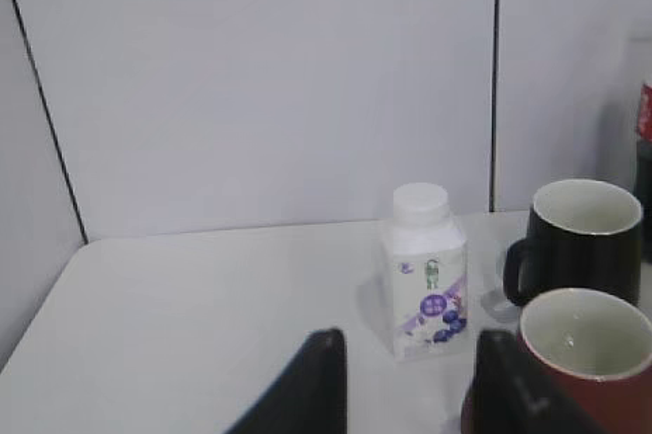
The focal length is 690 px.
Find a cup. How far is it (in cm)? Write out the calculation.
Pixel: (582, 242)
Edge pixels: (516, 242), (641, 242)
Apparent span = 641 - 516 = 125 px
Physical span: about 9.0 cm
Depth = focal length * physical span / apparent span = 690 * 9.0 / 125 = 49.7 cm
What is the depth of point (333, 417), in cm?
10.1
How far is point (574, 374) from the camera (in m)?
0.373
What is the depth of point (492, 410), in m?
0.100
